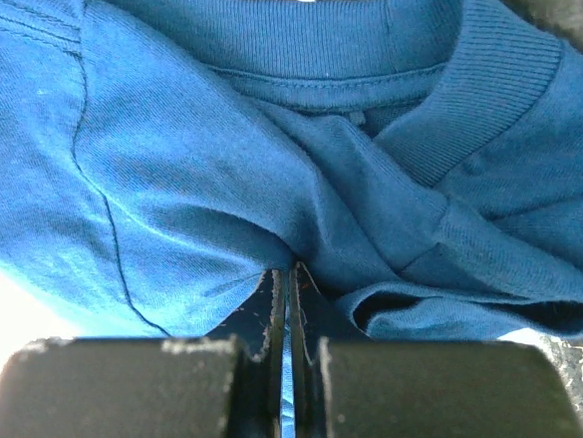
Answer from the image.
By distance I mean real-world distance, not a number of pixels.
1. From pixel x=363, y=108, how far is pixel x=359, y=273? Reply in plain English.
As the crow flies, pixel x=363, y=108 to pixel x=359, y=273 is 0.050 m.
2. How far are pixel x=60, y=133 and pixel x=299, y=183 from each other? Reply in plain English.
Pixel x=60, y=133 and pixel x=299, y=183 are 0.080 m apart.
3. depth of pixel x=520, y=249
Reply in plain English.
The range from the camera to pixel x=520, y=249 is 0.109 m.
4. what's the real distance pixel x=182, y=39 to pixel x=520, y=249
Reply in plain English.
Taking depth into account, pixel x=182, y=39 and pixel x=520, y=249 are 0.110 m apart.
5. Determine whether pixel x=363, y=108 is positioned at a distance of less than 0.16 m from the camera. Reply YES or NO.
YES
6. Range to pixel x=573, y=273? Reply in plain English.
Measured from the camera, pixel x=573, y=273 is 0.108 m away.
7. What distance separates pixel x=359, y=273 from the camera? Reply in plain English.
Seen from the camera, pixel x=359, y=273 lies at a depth of 0.122 m.
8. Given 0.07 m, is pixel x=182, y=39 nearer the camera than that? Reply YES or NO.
NO
